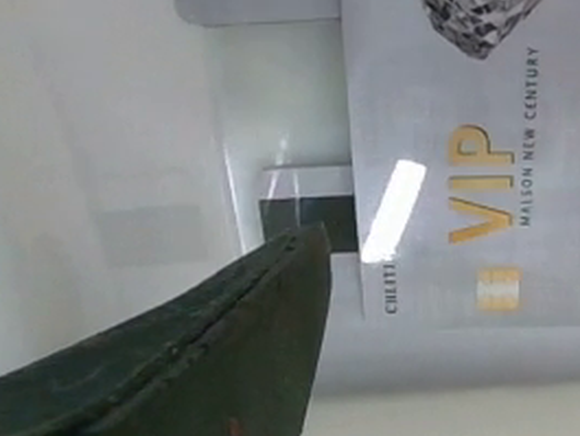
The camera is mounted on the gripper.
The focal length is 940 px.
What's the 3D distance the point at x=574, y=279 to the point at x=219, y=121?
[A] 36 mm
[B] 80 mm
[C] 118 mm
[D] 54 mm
[B]
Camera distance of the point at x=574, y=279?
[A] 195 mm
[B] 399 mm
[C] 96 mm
[A]
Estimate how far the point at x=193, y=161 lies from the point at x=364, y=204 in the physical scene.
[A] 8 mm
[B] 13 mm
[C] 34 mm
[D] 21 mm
[C]
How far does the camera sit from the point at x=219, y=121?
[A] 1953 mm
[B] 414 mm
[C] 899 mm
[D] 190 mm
[D]
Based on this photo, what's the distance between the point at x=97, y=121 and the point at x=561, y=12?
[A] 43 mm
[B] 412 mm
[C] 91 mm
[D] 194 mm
[C]
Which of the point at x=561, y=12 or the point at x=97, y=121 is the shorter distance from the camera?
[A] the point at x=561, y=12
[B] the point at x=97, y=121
[A]
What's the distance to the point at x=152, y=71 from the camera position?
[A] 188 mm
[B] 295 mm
[A]
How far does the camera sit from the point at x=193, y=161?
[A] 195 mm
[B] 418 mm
[A]
